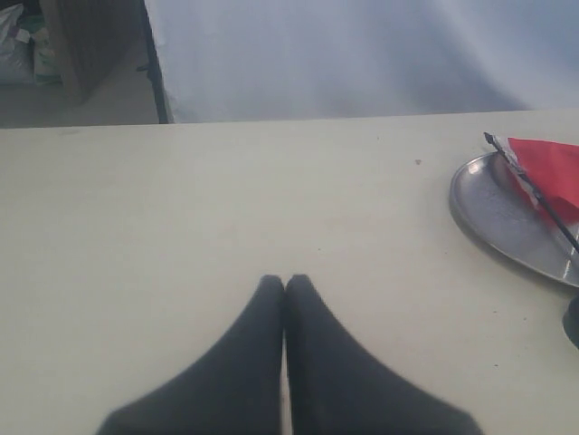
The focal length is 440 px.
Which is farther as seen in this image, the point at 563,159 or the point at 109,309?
the point at 563,159

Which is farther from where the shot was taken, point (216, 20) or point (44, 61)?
point (44, 61)

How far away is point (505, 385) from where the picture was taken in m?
0.302

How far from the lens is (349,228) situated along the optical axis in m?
0.451

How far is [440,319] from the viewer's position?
0.351 meters

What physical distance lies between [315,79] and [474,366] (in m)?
0.605

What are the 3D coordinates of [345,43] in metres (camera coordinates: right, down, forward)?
(0.100, -0.269, 0.782)

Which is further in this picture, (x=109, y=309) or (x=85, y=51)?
(x=85, y=51)

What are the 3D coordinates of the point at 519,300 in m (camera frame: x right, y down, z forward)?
(0.188, 0.083, 0.364)

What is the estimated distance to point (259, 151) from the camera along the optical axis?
59.3cm

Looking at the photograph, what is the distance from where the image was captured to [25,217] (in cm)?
47.8

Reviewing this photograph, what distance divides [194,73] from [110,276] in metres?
0.490

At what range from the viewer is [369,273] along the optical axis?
0.396 metres

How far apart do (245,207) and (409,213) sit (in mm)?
175

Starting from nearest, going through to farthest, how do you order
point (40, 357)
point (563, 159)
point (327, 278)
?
point (40, 357)
point (327, 278)
point (563, 159)

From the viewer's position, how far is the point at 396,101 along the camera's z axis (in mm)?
847

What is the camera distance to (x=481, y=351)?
325mm

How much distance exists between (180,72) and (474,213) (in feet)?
1.834

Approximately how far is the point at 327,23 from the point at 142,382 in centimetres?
64.2

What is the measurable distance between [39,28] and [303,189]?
76.56 inches

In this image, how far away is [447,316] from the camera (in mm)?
352

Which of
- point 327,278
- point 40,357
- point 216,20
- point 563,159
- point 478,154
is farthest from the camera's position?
point 216,20

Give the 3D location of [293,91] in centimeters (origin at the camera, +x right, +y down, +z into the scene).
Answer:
(1.1, -19.6, 82.2)
